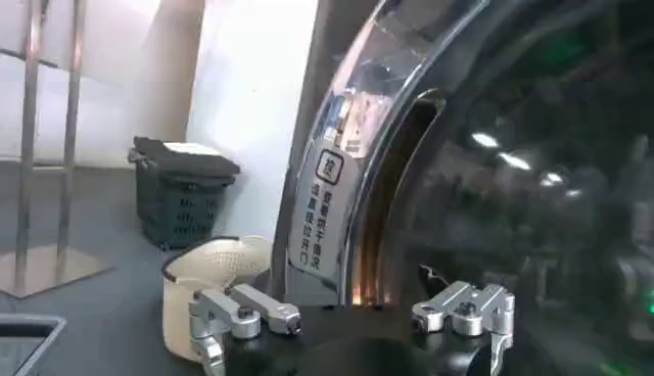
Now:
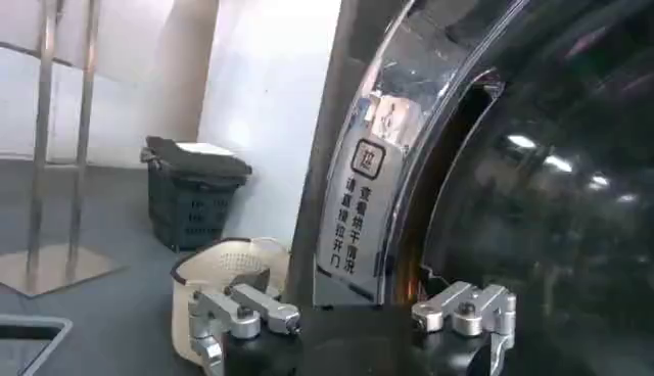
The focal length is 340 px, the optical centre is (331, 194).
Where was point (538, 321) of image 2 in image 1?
hidden
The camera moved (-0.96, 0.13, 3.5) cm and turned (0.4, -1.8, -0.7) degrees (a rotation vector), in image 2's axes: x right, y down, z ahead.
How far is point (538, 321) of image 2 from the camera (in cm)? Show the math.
Same point in image 1: hidden, so can't triangulate
Estimated depth ~ 22.6 cm
